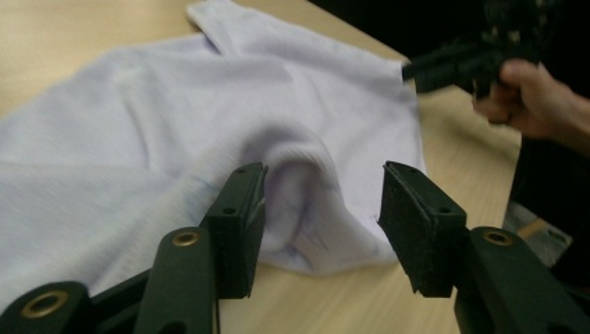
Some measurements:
Find the table and give the pixel.
=> (334, 298)
Can you estimate how far the white cloth at (209, 125) is from the surface at (96, 16) (cm)?
=> 22.6 centimetres
Let me check the distance from the surface at (558, 125) to the surface at (444, 309). In cm, please.
=> 25.7 centimetres
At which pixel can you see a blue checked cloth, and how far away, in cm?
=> not in frame
